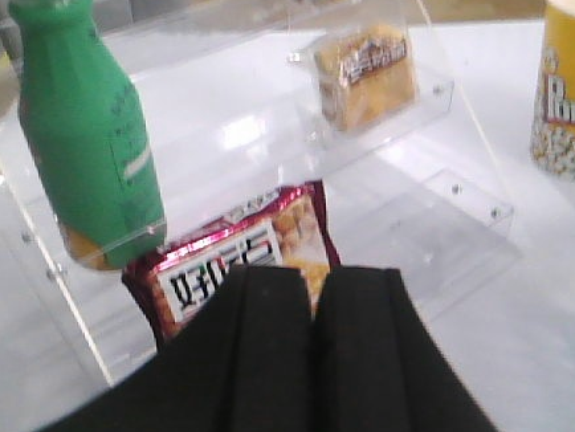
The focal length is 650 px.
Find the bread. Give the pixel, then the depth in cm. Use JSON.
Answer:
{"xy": [367, 73], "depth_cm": 48.2}

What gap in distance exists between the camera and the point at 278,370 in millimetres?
87

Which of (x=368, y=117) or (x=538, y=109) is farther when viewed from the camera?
(x=538, y=109)

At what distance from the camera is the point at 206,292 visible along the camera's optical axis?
40.5cm

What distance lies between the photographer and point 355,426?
0.075m

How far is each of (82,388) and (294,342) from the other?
0.431 m

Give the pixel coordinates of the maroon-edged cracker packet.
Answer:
(239, 260)

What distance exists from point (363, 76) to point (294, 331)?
1.337 ft

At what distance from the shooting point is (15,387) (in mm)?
491

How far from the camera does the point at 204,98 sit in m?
0.785

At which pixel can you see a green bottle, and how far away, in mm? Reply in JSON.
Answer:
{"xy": [78, 117], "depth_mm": 347}

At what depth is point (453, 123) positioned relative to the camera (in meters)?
0.708

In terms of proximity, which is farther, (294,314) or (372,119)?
(372,119)

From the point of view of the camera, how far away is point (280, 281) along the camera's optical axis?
0.111 meters

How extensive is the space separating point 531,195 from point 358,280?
549 millimetres

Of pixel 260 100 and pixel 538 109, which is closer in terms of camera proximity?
pixel 538 109

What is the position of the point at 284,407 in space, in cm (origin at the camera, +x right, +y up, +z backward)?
(0.0, -2.3, -8.0)

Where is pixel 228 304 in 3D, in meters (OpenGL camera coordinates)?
(-0.009, -0.013, -0.102)

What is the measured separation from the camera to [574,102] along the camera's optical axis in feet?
1.836

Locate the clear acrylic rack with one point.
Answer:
(223,130)

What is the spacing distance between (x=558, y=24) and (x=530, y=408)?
307 mm
